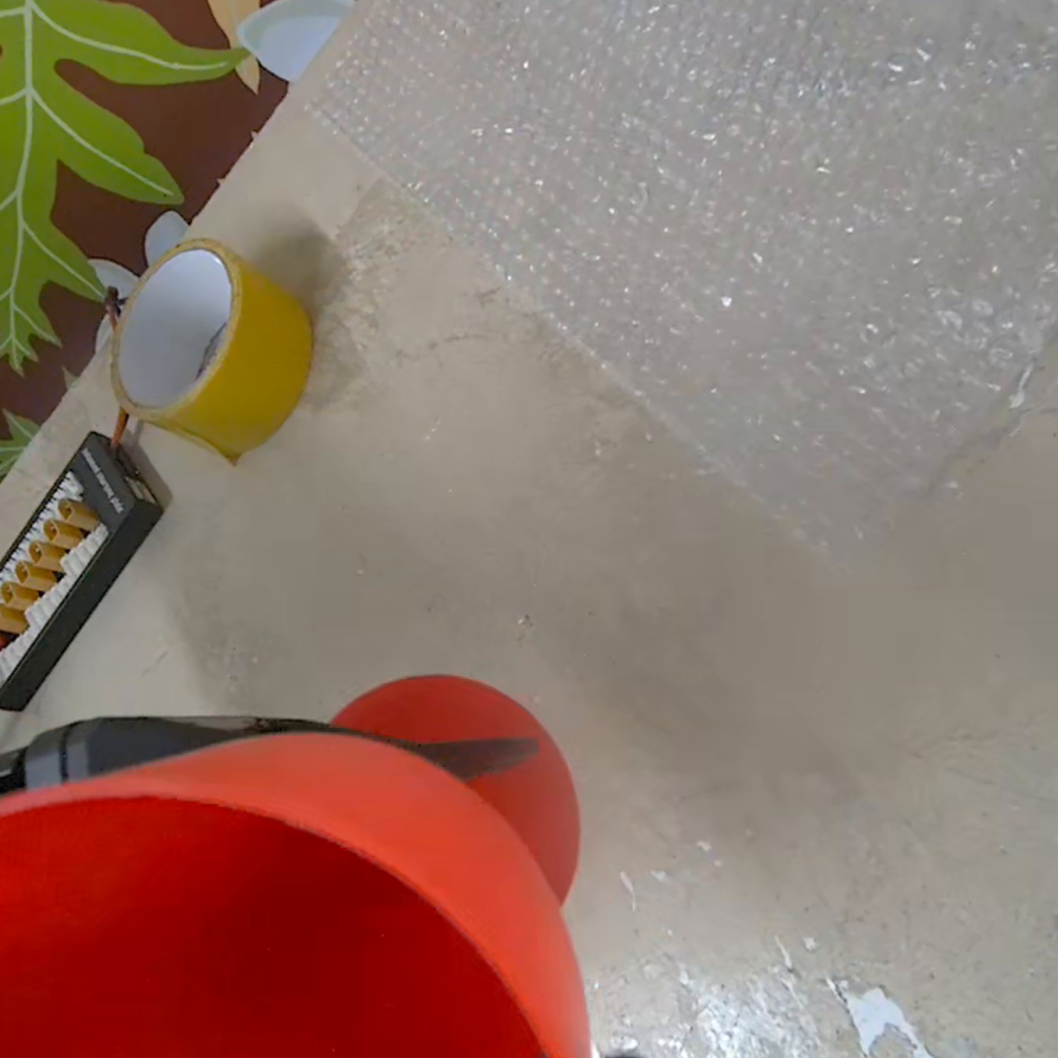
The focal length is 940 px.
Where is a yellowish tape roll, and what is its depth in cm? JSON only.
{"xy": [236, 347], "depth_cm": 44.0}
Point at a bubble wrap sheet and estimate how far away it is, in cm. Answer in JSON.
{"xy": [793, 50], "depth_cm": 39.0}
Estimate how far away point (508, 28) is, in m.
0.470
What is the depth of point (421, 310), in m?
0.454
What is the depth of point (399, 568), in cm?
42.4
